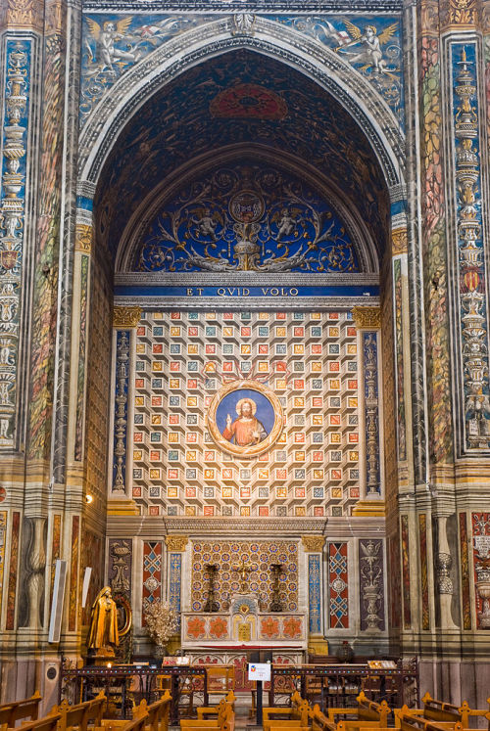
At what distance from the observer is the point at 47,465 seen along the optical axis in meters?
18.4

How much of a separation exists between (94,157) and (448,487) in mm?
9057

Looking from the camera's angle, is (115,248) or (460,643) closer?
(460,643)

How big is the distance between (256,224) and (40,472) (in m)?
9.14

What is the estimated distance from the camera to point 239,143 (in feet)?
79.9

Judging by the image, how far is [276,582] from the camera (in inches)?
874

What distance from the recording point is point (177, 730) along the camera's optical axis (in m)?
15.9

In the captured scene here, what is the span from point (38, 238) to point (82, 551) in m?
5.82

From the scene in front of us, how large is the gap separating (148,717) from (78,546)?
6.95 meters

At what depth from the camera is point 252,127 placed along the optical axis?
23656mm

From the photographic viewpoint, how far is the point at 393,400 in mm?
21531

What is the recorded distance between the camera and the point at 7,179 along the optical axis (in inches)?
760

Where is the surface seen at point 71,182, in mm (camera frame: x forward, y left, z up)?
(19688, 3280, 3456)

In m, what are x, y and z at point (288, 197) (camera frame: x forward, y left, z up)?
(24.72, -1.03, 3.99)

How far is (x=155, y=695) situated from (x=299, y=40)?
12638 mm

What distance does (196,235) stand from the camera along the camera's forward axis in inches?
968

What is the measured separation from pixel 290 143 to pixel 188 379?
588 cm

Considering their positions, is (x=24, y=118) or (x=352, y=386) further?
(x=352, y=386)

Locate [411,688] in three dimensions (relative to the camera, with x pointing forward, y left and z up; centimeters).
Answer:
(1758, -280, -545)

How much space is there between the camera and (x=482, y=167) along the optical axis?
1928 cm
